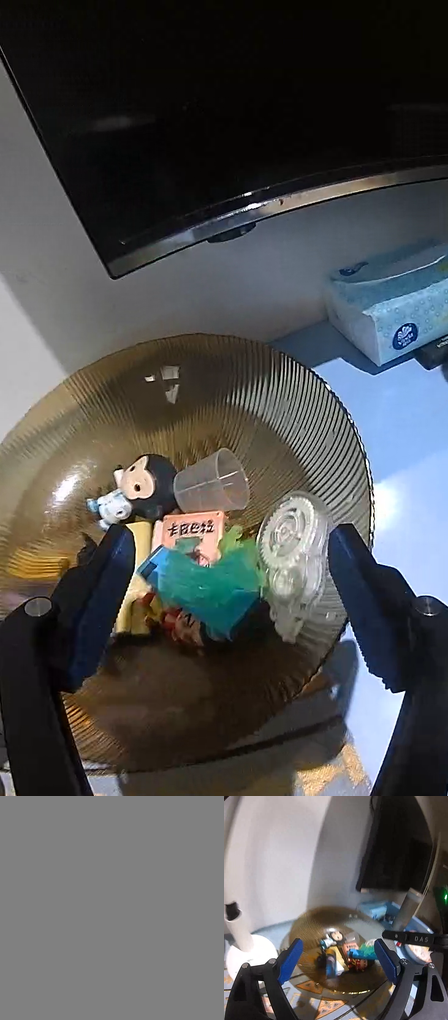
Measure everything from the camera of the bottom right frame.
Which is nearer to the camera, would you say: point (337, 877) or point (314, 939)? Answer in a sentence. Point (337, 877) and point (314, 939) differ in depth, and the closer of them is point (314, 939).
Which is nearer to the camera, would you say: point (305, 884) or point (422, 911)? Answer in a sentence. Point (305, 884) and point (422, 911) differ in depth, and the closer of them is point (305, 884).
Which is nearer to the camera, would you say: point (346, 851) or point (394, 943)? Answer in a sentence. Point (346, 851) and point (394, 943) differ in depth, and the closer of them is point (394, 943).
Not the pixel distance, the real one: how far is point (346, 851) from point (394, 943)? I need it in inches. Roughly is fine. Answer in a sentence. The distance from point (346, 851) to point (394, 943) is 12 in.
How far off is point (404, 880) from whoever took this picture? I need it in inches. Roughly is fine. Answer in a sentence. In camera coordinates, point (404, 880) has a depth of 16 in.
Any idea how far point (337, 877) is from point (305, 884)? I need it in inches. Roughly is fine. Tell me briefly. Straight-line distance, point (337, 877) to point (305, 884): 4 in.
Find the real distance, not the image one, between point (314, 939) and point (404, 880). I need it in inches. Roughly is fine. Answer in a sentence. The distance from point (314, 939) to point (404, 880) is 18 in.
